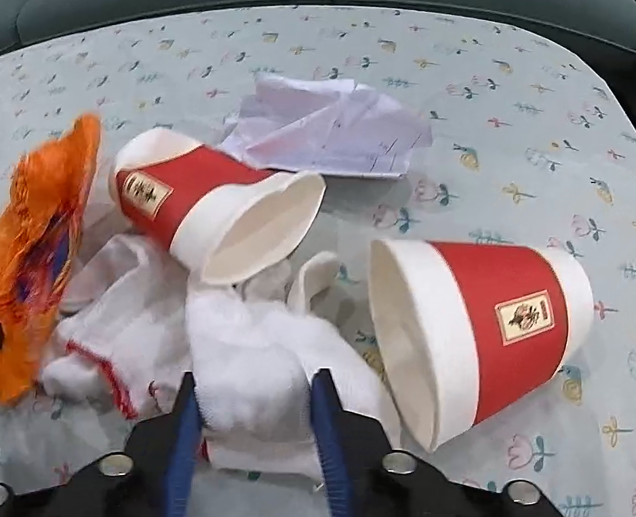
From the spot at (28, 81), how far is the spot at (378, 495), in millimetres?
Best guess: 459 mm.
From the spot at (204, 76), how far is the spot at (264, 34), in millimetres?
Best guess: 77 mm.
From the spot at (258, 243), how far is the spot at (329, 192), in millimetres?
Best guess: 65 mm.
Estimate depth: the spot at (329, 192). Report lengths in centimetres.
22.6 cm or so.
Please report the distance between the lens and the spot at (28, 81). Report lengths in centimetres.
Roughly 32.8 cm from the viewpoint.
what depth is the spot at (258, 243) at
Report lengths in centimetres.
Maybe 17.6 cm.
